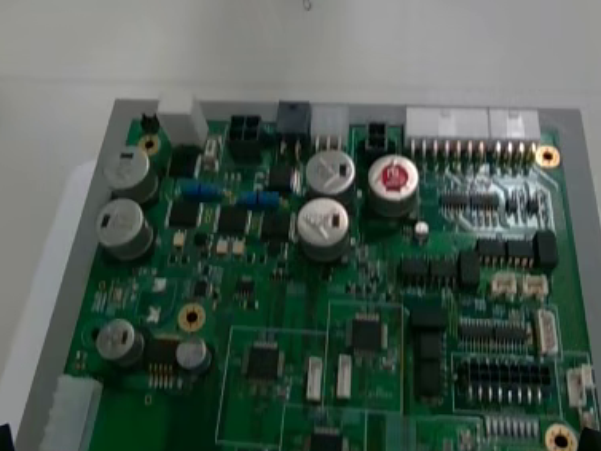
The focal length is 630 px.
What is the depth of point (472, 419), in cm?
19.0
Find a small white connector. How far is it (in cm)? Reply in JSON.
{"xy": [70, 424], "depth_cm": 19.3}
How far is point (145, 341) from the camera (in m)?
0.21
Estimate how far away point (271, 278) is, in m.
0.22
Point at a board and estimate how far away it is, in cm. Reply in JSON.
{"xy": [461, 354], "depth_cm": 20.0}
